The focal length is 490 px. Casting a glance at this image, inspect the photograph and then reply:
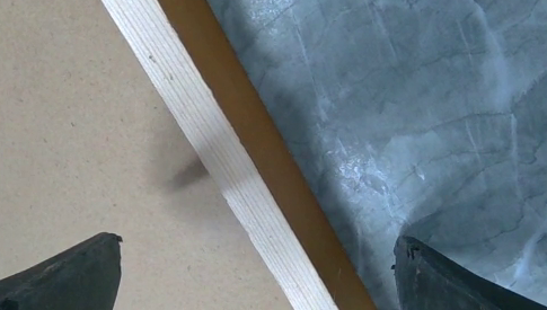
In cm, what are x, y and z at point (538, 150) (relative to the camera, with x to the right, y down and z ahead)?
(6.7, -0.1, 12.4)

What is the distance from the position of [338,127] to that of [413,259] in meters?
0.042

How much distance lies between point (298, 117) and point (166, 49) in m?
0.042

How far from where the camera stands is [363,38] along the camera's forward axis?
0.127 m

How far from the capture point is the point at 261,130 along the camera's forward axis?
0.475ft

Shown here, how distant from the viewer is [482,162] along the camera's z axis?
0.428ft

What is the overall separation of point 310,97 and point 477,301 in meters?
0.072

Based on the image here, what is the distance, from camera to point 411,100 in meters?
0.130

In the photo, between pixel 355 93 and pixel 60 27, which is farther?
pixel 60 27

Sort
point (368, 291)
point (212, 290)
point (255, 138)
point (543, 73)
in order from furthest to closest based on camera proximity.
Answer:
point (212, 290)
point (368, 291)
point (255, 138)
point (543, 73)

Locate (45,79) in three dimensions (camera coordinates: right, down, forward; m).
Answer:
(-0.079, -0.026, 0.170)

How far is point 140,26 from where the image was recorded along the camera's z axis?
136mm

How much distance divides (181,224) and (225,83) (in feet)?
0.204

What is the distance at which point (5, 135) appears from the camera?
190 millimetres

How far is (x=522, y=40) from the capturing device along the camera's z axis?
11.4cm

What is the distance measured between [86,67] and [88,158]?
35mm

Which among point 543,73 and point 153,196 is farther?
point 153,196

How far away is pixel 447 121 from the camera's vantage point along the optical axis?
12.9 cm

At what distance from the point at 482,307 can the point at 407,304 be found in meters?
0.047

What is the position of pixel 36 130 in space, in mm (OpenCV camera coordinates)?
(-88, -9, 182)

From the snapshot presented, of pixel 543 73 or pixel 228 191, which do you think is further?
pixel 228 191

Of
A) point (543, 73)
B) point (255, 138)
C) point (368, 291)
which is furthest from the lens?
point (368, 291)

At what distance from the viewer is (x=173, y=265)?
7.38 inches
